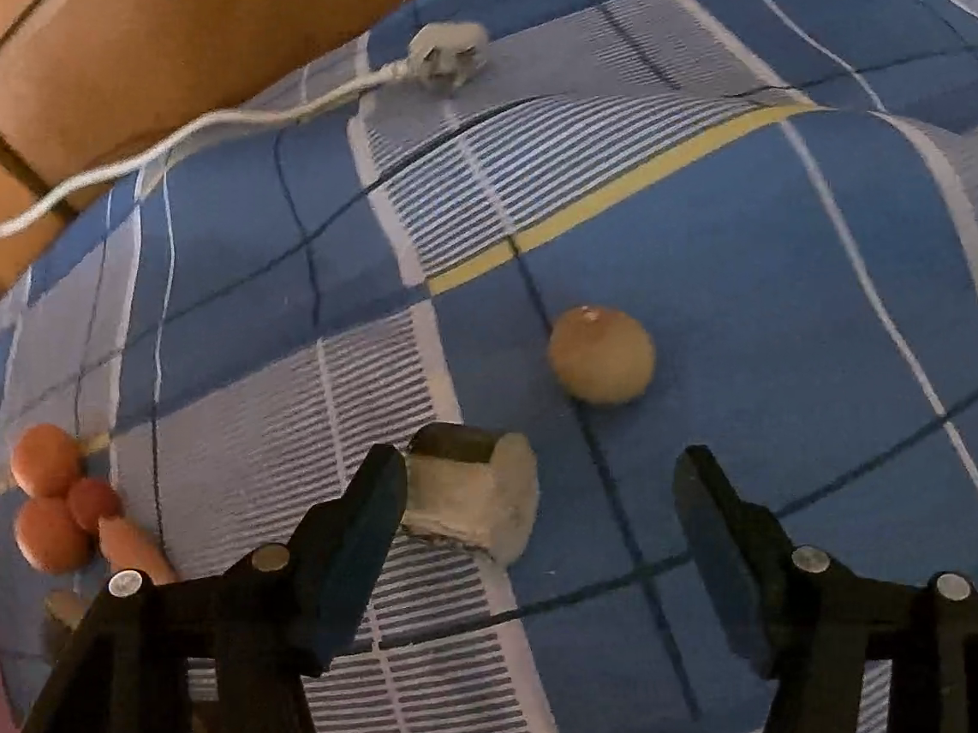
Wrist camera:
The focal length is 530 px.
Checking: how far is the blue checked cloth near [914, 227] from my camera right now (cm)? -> About 13.0 cm
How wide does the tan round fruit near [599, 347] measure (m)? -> About 0.028 m
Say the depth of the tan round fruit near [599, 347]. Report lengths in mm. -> About 133 mm
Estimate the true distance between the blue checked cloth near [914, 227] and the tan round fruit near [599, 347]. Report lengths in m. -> About 0.105 m
